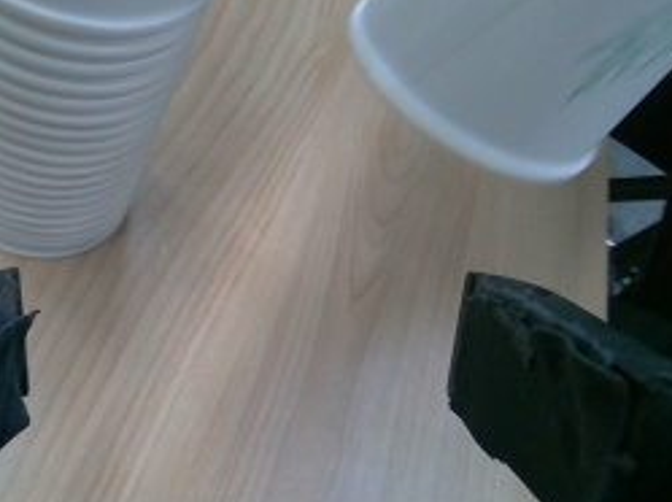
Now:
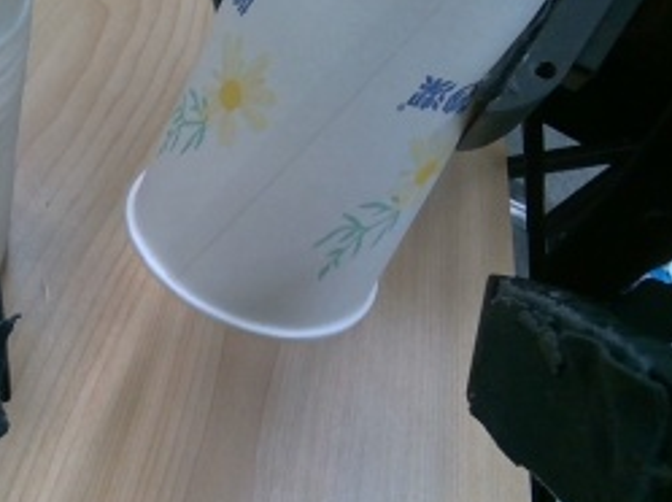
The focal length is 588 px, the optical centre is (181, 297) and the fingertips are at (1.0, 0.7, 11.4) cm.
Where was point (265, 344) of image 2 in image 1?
[361, 323]
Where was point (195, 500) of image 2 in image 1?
[287, 459]
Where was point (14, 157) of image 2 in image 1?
[159, 121]
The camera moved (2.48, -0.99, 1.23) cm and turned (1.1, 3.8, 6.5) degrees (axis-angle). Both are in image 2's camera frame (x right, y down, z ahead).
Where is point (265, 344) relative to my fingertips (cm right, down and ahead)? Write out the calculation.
Match in image 1: (361, 323)
Lens distortion: small
With the camera's turn undone = (361, 323) rotated by (-1.1, -3.8, -6.5) degrees = (322, 316)
Disparity in x = 322 - 265 = 57 px
Pixels from centre = 322 - 181 = 141 px
Depth = (focal length × move right - pixels from centre × move ahead) / disparity = (588 × 2.48 - 141 × 1.23) / 57 = (1458.24 - 173.43) / 57 = 1284.81 / 57 = 22.5 cm
Right of the camera = (x - centre x) × depth / focal length = (265 - 181) × 22.5 / 588 = 3.2 cm
Down from the camera = (y - centre y) × depth / focal length = (344 - 297) × 22.5 / 588 = 1.8 cm
Offset = (right, down, depth) - fingertips = (3.2, 1.8, 22.5) - (1.0, 0.7, 11.4) = (2.2, 1.1, 11.1) cm
If I closed now, would that point be between the fingertips? no
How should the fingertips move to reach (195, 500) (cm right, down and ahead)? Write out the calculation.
Match in image 1: (287, 459)
Lens distortion: small
With the camera's turn undone = (287, 459) rotated by (-1.1, -3.8, -6.5) degrees = (266, 459)
Disparity in x = 266 - 195 = 71 px
Pixels from centre = 266 - 181 = 85 px
Depth = (focal length × move right - pixels from centre × move ahead) / disparity = (588 × 2.48 - 85 × 1.23) / 71 = (1458.24 - 104.55) / 71 = 1353.69 / 71 = 19.1 cm
Right of the camera = (x - centre x) × depth / focal length = (195 - 181) × 19.1 / 588 = 0.5 cm
Down from the camera = (y - centre y) × depth / focal length = (500 - 297) × 19.1 / 588 = 6.6 cm
Offset = (right, down, depth) - fingertips = (0.5, 6.6, 19.1) - (1.0, 0.7, 11.4) = (-0.5, 5.9, 7.7) cm
If I closed now, would that point be between the fingertips? no
